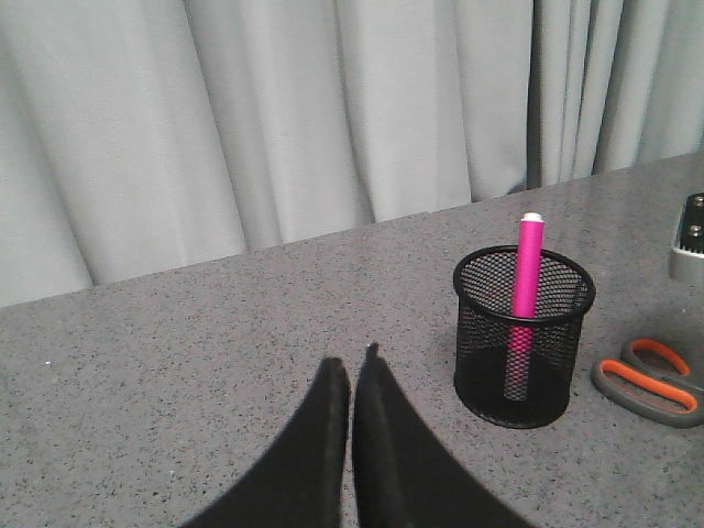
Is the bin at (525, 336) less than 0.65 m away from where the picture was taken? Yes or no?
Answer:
Yes.
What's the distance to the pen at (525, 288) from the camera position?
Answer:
0.361 m.
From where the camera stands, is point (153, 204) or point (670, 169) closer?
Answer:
Point (153, 204).
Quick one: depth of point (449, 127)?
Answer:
0.611 m.
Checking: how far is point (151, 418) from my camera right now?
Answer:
0.399 m.
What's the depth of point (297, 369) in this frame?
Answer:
0.435 m.
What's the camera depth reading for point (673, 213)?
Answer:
0.612 m.
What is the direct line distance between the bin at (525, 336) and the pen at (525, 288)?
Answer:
0.041 m.
